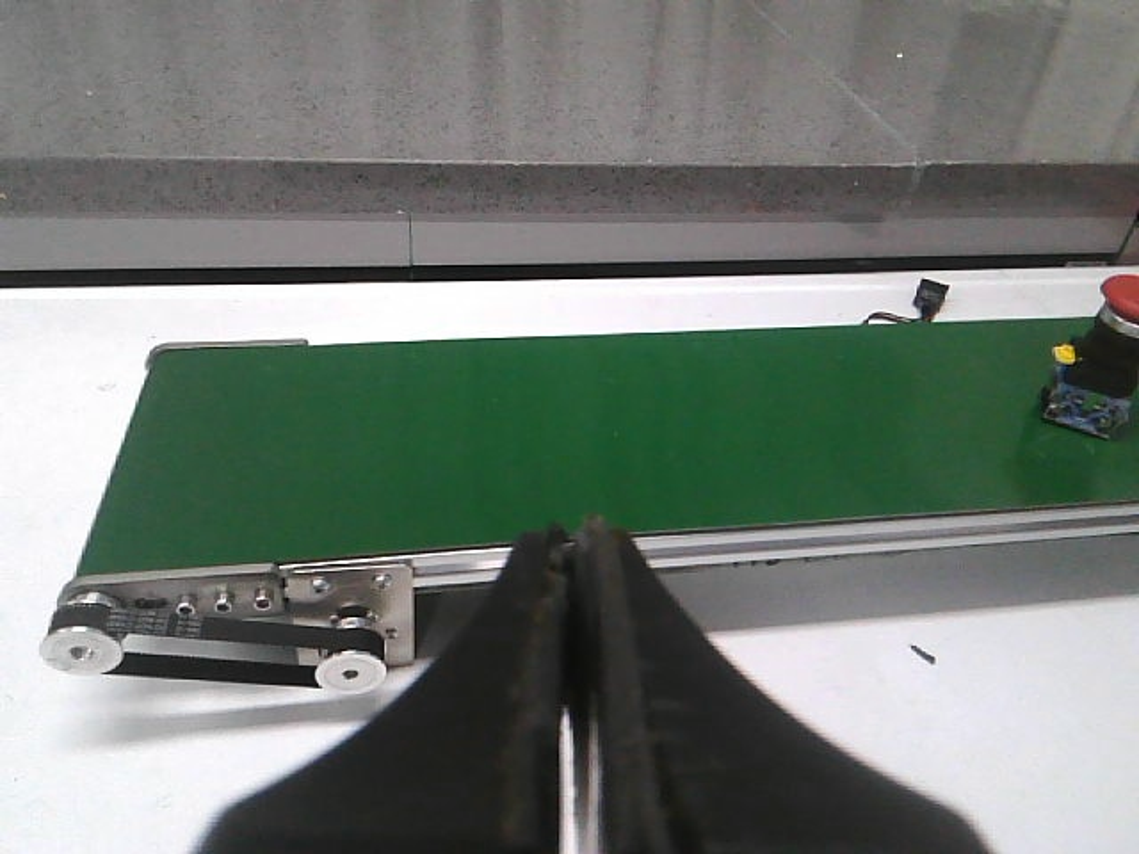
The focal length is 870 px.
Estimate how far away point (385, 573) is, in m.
0.360
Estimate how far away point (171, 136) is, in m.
0.597
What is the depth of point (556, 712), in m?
0.071
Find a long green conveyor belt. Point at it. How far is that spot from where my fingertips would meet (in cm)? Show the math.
Where the fingertips would meet: at (568, 640), depth ≈ 11.6 cm
Long green conveyor belt: at (424, 445), depth ≈ 41.2 cm
Forward = object depth - fingertip depth = 41.2 - 11.6 = 29.6 cm
Right of the fingertips ≈ -6.9 cm
Down from the fingertips ≈ -0.7 cm
Total distance = √(forward² + right² + down²) = √(29.6² + (-6.9)² + (-0.7)²) = 30.4 cm
